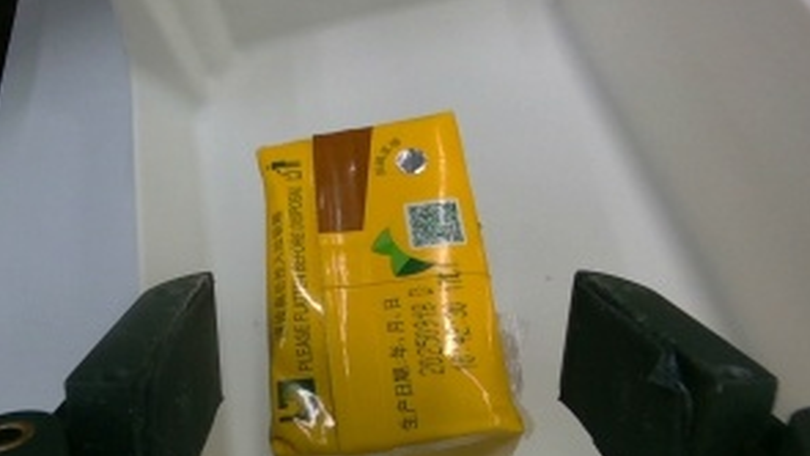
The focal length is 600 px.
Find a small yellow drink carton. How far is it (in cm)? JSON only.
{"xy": [394, 413], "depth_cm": 9.3}
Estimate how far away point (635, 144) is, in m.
0.231
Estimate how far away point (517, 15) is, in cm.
27.2
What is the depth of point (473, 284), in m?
0.099
